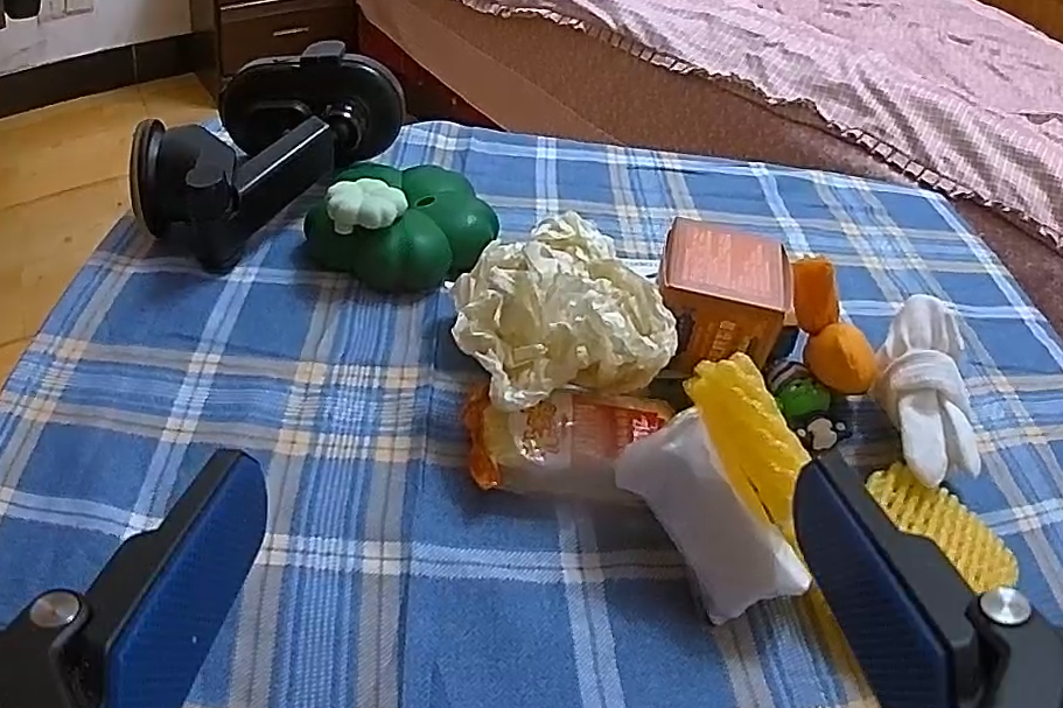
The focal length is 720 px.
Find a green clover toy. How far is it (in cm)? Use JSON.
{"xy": [415, 240], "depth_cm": 33.0}
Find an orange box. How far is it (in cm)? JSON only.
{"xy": [720, 277], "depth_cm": 26.6}
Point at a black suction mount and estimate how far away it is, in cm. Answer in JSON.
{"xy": [312, 113], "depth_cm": 39.5}
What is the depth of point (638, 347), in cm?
23.6
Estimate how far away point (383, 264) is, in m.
0.325
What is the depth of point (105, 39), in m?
1.743
